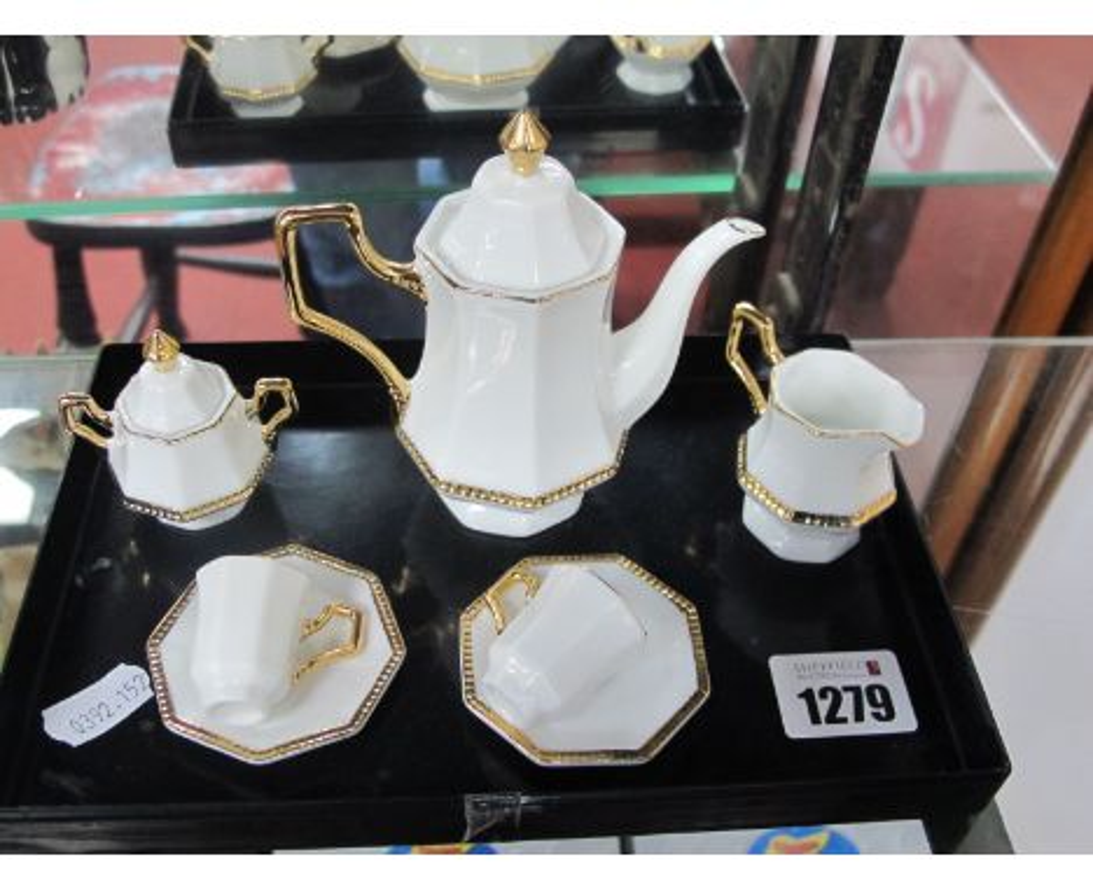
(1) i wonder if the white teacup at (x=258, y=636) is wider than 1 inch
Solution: Yes
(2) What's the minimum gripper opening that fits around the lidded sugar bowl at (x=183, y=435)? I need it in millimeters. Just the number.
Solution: 68
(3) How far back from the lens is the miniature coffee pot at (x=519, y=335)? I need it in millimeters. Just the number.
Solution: 479
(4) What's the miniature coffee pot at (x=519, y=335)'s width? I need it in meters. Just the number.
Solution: 0.137
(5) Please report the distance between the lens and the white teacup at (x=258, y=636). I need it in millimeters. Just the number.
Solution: 478
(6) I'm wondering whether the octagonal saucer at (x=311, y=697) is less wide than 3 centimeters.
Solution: No
